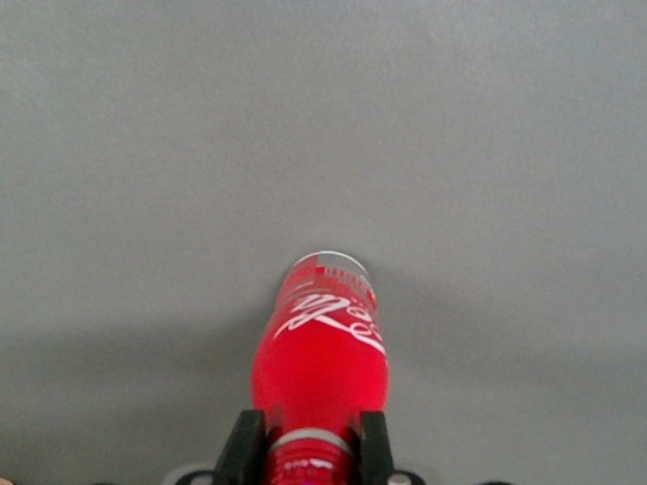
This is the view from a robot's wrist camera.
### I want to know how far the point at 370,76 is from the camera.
About 28.8 cm from the camera.

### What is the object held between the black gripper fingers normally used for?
It is normally used for holding a drink.

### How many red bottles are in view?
There is one red bottle in view.

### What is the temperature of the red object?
I can't tell from the photo.

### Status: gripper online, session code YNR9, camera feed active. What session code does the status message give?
The session code is YNR9.

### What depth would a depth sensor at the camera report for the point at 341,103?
It's 29.0 cm away.

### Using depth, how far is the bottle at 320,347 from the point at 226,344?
It comes to 14.0 cm.

